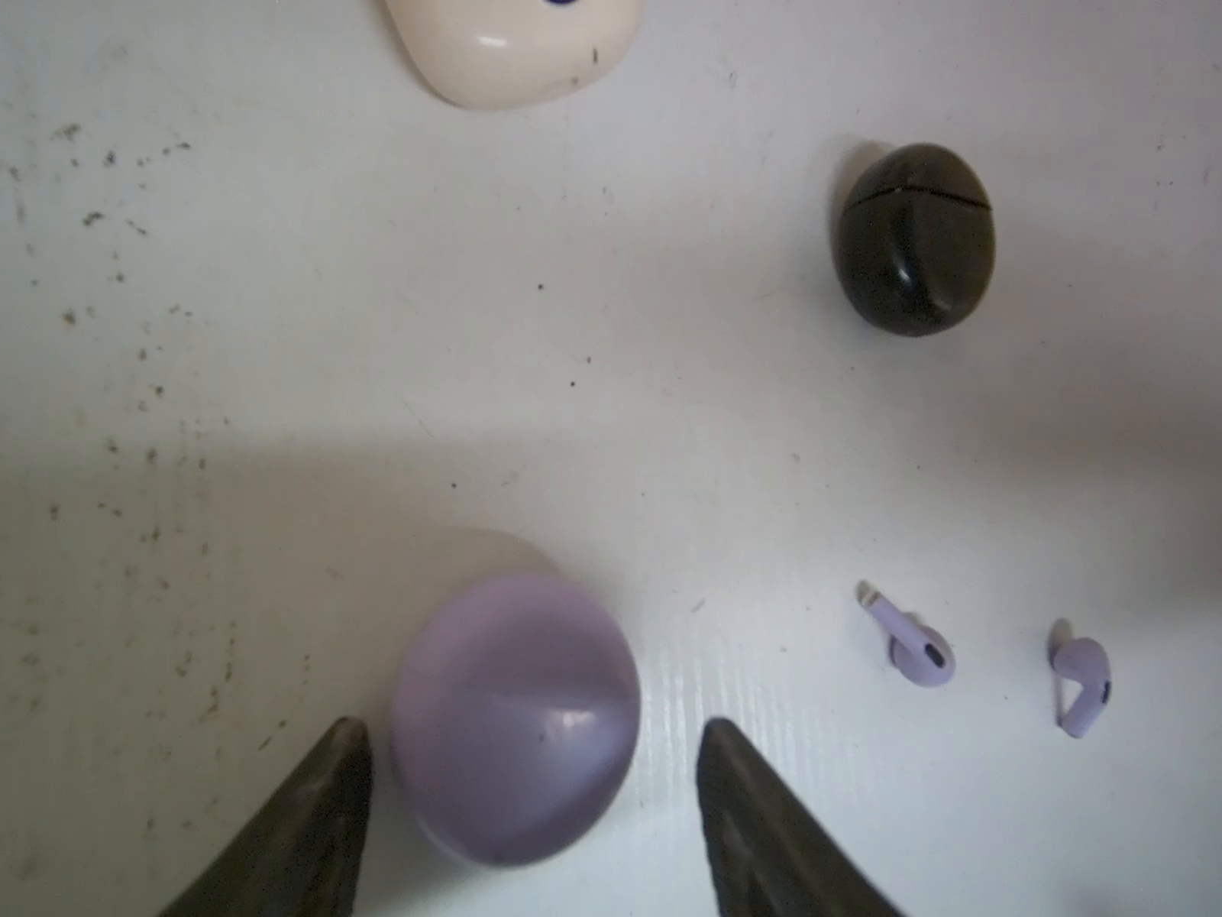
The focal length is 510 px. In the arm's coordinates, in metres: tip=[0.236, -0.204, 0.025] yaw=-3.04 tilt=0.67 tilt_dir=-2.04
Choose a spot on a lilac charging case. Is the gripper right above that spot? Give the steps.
Lilac charging case: pixel (509, 800)
Spot straight below the gripper: (533, 753)
Gap right in the image: about -0.006 m
Gap up in the image: about -0.003 m
Image right, in the arm's axes = (cos(yaw), sin(yaw)) = (cos(-3.04), sin(-3.04)) = (-0.995, -0.101)
Image up, in the arm's axes = (-sin(yaw), cos(yaw)) = (0.101, -0.995)
Move = gap right * image right + gap up * image up = -0.006 * (-0.995, -0.101) + (-0.003) * (0.101, -0.995) = (0.006, 0.004) m
Goal = tip + move = (0.236, -0.204) + (0.006, 0.004) = (0.242, -0.200) m
Length of the move = sqrt(0.006^2 + 0.004^2) = 0.007 m
Lined up (within 0.02 m)? 0.007 < 0.02, so yes
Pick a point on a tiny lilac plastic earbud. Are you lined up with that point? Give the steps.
Tiny lilac plastic earbud: pixel (922, 654)
Spot straight below the gripper: (533, 753)
Gap right in the image: about 0.116 m
Gap up in the image: about 0.004 m
Image right, in the arm's axes = (cos(yaw), sin(yaw)) = (cos(-3.04), sin(-3.04)) = (-0.995, -0.101)
Image up, in the arm's axes = (-sin(yaw), cos(yaw)) = (0.101, -0.995)
Move = gap right * image right + gap up * image up = 0.116 * (-0.995, -0.101) + 0.004 * (0.101, -0.995) = (-0.115, -0.016) m
Goal = tip + move = (0.236, -0.204) + (-0.115, -0.016) = (0.121, -0.220) m
Length of the move = sqrt((-0.115)^2 + (-0.016)^2) = 0.116 m
Lined up (within 0.02 m)? 0.116 >= 0.02, so no
